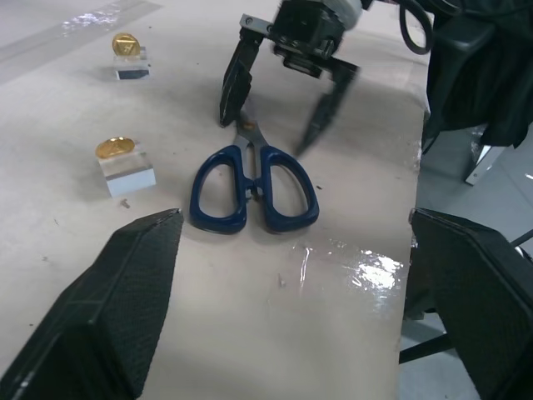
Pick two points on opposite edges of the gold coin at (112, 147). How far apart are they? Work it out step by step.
Real span: about 2.5 cm
Endpoints: (95, 152), (133, 141)
Apparent span = sqrt((133 - 95)^2 + (152 - 141)^2) = 40 px
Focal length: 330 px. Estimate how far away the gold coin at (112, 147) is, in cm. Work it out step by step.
Depth = focal length * real span / apparent span = 330 * 2.5 / 40 = 20.6 cm
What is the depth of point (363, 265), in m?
0.20
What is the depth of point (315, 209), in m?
0.21
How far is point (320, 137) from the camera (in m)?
0.28
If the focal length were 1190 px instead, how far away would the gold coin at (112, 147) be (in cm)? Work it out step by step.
Depth = focal length * real span / apparent span = 1190 * 2.5 / 40 = 74.4 cm
